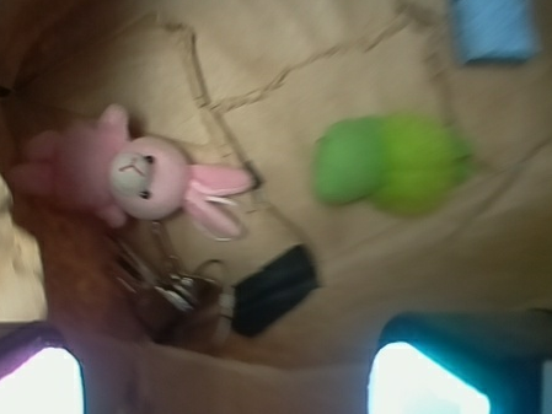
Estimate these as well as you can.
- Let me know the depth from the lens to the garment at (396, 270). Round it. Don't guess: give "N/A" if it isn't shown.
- N/A
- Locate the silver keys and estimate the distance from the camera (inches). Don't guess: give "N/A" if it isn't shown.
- (166, 281), 8 in
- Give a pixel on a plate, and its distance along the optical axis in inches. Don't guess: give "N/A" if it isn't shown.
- N/A
